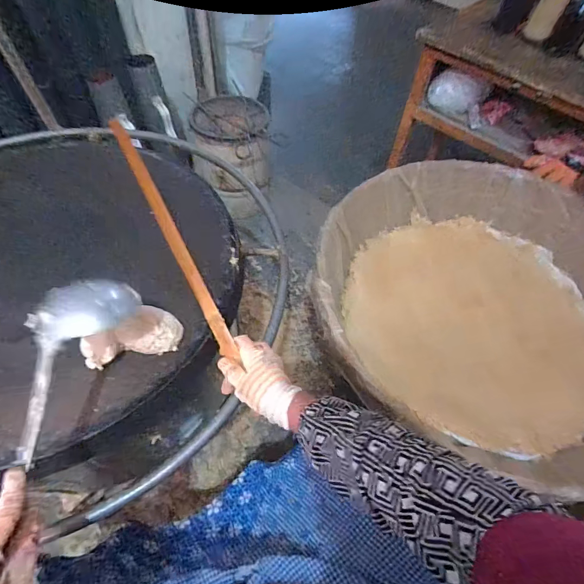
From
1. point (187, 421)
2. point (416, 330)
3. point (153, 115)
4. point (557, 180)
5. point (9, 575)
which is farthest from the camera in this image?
point (153, 115)

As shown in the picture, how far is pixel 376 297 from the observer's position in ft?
2.952

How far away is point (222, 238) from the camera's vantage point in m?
0.629

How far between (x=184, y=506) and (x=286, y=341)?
1.694 feet

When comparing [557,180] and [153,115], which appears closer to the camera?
[557,180]

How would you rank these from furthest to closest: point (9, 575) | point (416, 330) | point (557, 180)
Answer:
1. point (557, 180)
2. point (416, 330)
3. point (9, 575)

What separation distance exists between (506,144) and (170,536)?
123.5 cm

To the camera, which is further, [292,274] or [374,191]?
[292,274]

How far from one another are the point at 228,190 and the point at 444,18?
88.2 cm

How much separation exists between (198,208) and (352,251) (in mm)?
394

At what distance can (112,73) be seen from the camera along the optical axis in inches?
44.87

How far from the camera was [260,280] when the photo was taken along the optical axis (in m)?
1.265

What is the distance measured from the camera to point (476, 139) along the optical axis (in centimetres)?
107.4

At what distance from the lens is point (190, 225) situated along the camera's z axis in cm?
69.6

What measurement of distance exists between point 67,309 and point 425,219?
952mm

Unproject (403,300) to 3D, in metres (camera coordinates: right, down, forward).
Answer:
(0.271, 0.020, 0.868)

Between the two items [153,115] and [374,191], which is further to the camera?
[153,115]

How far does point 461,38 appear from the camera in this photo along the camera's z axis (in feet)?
3.747

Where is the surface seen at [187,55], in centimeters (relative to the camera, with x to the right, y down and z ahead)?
(-38.7, -88.0, 135.0)

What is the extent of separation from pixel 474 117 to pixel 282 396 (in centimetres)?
106.7

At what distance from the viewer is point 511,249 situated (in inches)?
39.73

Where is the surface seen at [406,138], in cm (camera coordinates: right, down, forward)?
(38.5, -51.3, 120.2)

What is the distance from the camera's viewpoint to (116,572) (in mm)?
498
